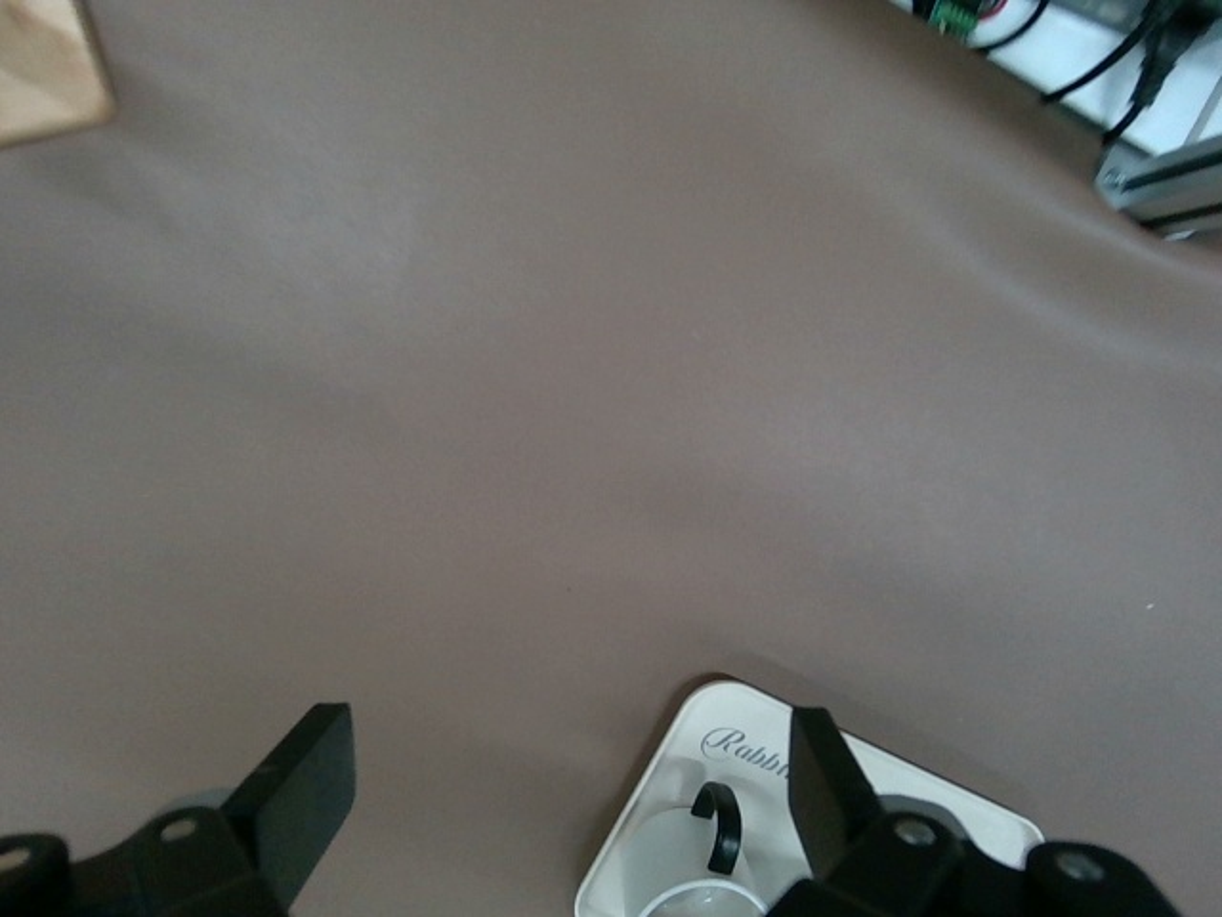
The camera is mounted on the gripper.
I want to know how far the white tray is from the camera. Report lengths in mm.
523
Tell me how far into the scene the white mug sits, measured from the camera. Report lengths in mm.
462
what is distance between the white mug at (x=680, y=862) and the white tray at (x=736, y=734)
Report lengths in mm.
96
